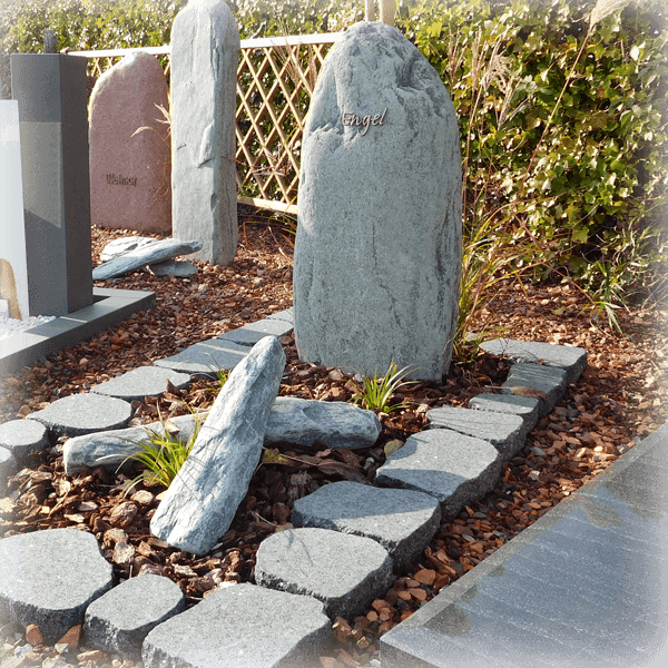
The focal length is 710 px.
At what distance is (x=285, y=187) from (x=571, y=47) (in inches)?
90.3

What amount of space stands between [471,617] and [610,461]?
1.13m

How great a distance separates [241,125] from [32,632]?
496 centimetres

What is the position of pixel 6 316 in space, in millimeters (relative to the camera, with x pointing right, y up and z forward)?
(-1584, 83, 3451)

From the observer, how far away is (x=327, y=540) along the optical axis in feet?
5.51

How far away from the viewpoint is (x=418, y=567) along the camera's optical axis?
5.68 feet

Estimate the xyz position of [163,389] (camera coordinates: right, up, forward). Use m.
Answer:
(-0.62, -0.20, 2.61)

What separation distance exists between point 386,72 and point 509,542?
1638 millimetres

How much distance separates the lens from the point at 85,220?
3.36 m

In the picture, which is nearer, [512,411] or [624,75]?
[512,411]

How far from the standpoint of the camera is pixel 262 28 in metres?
5.53

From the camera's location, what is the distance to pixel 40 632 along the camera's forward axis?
4.87 ft

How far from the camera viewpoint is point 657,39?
3.53 meters

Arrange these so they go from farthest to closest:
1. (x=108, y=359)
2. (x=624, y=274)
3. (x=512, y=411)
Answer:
(x=624, y=274), (x=108, y=359), (x=512, y=411)

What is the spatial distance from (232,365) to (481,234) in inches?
46.3

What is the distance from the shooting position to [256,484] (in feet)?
6.50

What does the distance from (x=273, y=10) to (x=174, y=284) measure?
8.35ft

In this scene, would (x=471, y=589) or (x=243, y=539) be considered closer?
(x=471, y=589)

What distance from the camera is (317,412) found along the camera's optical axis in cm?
217

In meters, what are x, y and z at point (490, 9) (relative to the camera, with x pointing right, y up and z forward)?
(0.89, 1.85, 4.08)

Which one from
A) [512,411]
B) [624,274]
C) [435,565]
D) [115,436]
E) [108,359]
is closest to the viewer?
[435,565]

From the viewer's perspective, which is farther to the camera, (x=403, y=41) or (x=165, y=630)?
(x=403, y=41)

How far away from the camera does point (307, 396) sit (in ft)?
8.23
